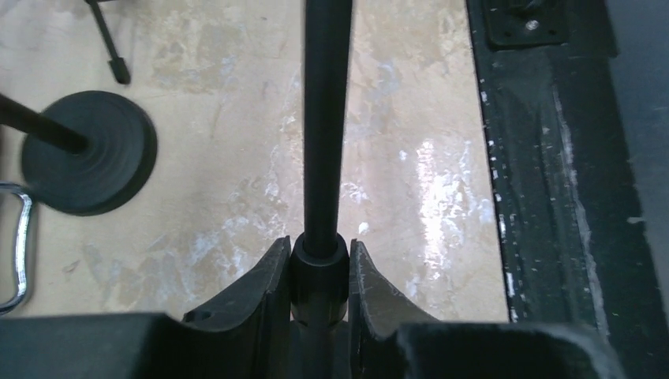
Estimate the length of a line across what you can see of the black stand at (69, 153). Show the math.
Actual size ≈ 10.8 cm
Edges: (21, 156), (156, 150)
Size in the image = √((156 - 21)² + (156 - 150)²) = 135 px
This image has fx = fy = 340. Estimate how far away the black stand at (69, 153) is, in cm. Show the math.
Distance from the camera = focal length × actual size / size in the image = 340 × 10.8 / 135 = 27.2 cm
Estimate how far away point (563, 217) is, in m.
0.269
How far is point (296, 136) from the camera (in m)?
0.294
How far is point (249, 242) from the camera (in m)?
0.274
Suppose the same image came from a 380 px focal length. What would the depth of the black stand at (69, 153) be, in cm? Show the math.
Distance from the camera = focal length × actual size / size in the image = 380 × 10.8 / 135 = 30.4 cm
